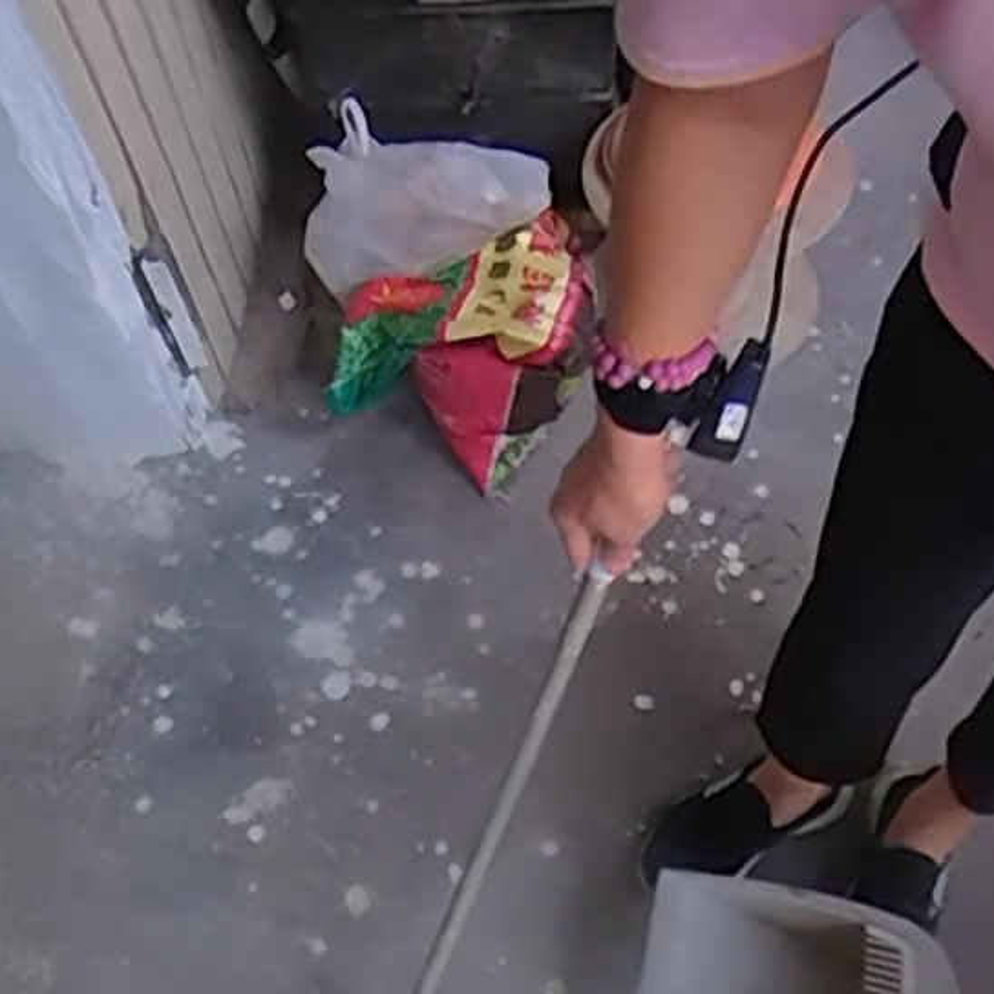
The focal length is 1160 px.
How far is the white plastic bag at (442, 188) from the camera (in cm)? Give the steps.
Opposite edges: (315, 205), (550, 205)
True size ≈ 30.7 cm
Size in pixels = 550 - 315 = 235 px
Depth = focal length · true size / size in pixels = 1160 · 30.7 / 235 = 151.5 cm
